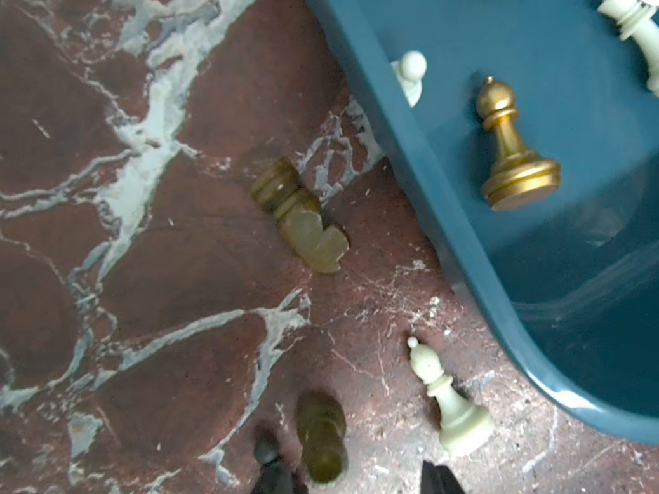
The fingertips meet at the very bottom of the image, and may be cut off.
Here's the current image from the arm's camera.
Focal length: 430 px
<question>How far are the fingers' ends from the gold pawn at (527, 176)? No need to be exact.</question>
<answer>4 in</answer>
